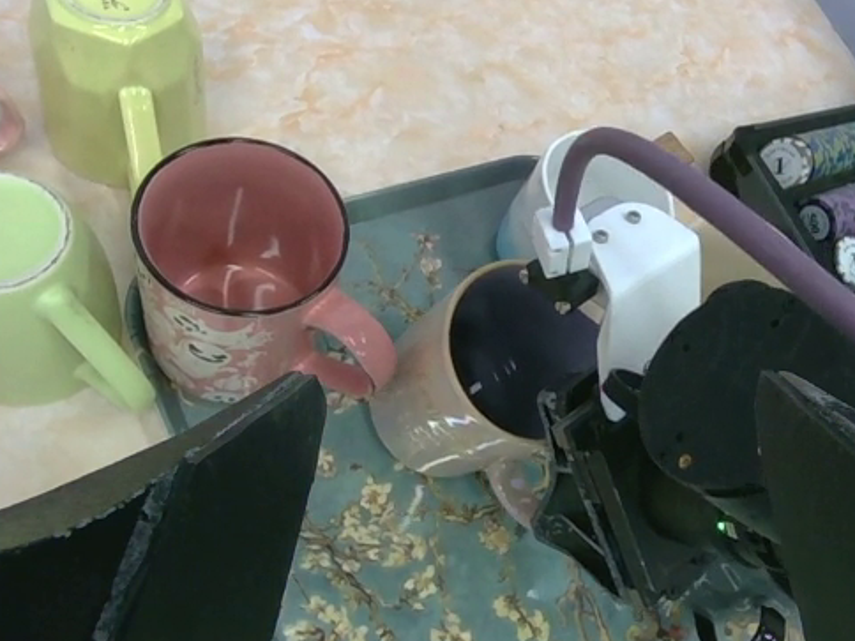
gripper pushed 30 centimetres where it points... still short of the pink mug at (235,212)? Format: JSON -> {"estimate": false}
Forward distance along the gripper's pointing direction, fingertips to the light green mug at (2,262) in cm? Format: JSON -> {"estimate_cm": 11.9}
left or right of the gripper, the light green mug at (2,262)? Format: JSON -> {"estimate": "left"}
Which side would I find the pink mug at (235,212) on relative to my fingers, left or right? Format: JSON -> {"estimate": "left"}
